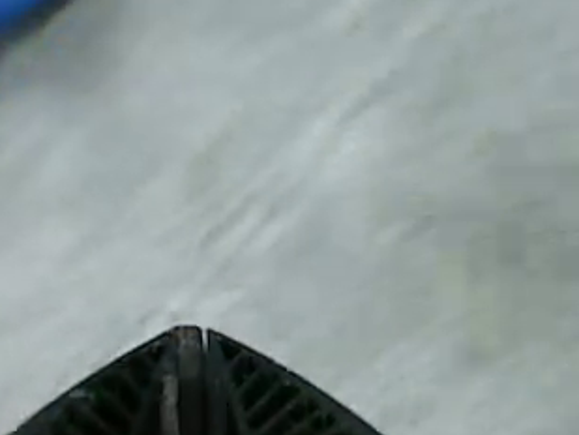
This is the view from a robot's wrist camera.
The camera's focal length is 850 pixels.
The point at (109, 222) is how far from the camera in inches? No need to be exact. 8
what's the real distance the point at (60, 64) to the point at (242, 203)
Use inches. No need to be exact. 2
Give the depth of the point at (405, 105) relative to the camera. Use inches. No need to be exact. 8
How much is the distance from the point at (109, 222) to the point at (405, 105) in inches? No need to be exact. 3
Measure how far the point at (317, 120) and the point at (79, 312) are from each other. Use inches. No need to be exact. 3
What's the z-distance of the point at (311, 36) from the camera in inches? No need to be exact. 8
